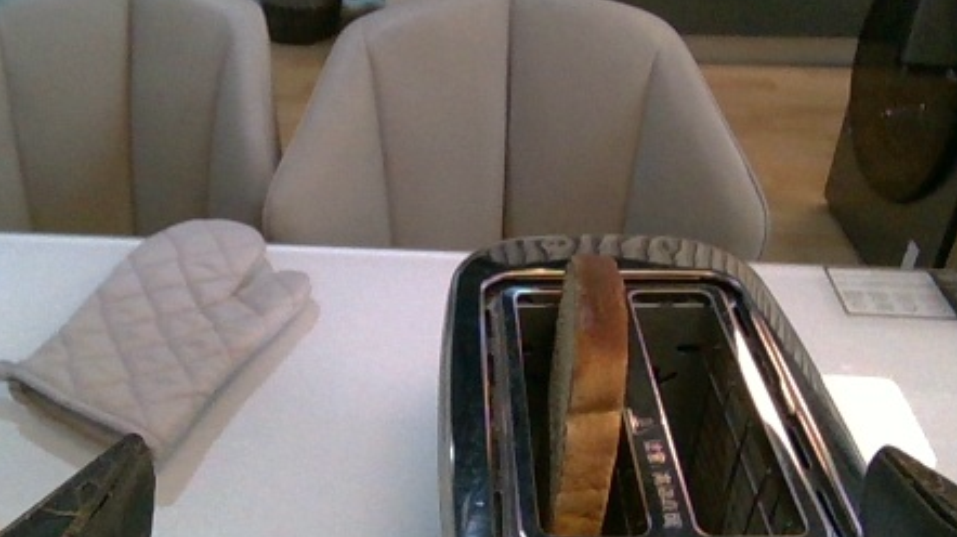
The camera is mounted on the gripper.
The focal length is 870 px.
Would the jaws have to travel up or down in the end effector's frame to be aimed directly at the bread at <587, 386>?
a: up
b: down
b

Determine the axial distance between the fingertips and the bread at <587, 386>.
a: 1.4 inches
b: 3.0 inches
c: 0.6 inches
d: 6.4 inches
d

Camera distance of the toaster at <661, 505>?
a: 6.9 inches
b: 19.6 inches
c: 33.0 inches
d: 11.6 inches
d

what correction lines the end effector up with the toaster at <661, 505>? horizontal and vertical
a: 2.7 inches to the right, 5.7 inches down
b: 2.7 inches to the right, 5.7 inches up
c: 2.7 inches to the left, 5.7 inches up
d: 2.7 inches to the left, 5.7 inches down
a

